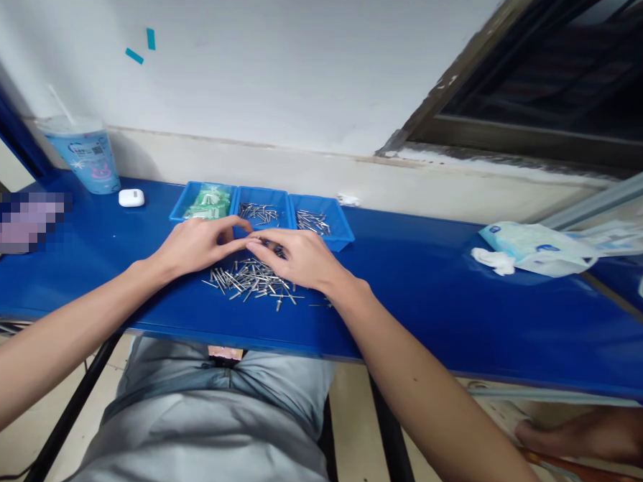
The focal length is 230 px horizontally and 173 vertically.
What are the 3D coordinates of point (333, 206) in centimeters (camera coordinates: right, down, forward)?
(1.8, -9.0, 48.0)

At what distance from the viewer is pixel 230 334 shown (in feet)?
0.875

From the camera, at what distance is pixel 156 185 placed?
0.407 m

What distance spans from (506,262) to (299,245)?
423 millimetres

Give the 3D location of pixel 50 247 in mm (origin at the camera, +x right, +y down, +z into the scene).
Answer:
(-435, 13, 249)

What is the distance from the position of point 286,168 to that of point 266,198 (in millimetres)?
92

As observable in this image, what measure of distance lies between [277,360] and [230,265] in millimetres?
307

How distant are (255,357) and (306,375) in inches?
4.24

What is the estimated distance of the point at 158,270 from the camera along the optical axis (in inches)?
8.55

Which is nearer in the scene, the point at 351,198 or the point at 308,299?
the point at 308,299

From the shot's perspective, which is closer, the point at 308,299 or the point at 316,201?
the point at 308,299

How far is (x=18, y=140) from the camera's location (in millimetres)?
259

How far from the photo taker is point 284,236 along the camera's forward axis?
27.5 centimetres

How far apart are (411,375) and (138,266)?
0.325 meters

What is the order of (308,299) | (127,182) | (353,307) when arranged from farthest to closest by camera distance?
1. (127,182)
2. (308,299)
3. (353,307)

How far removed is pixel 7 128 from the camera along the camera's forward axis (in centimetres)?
24.1

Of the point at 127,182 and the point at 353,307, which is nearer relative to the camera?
the point at 353,307

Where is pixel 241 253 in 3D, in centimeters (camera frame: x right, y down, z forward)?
(-12.2, 2.6, 33.8)

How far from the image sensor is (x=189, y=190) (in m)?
0.352

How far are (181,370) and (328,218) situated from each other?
18.27 inches

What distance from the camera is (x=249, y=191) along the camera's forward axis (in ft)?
1.397

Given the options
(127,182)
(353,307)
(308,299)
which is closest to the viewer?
(353,307)

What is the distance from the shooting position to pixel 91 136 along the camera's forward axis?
243 millimetres
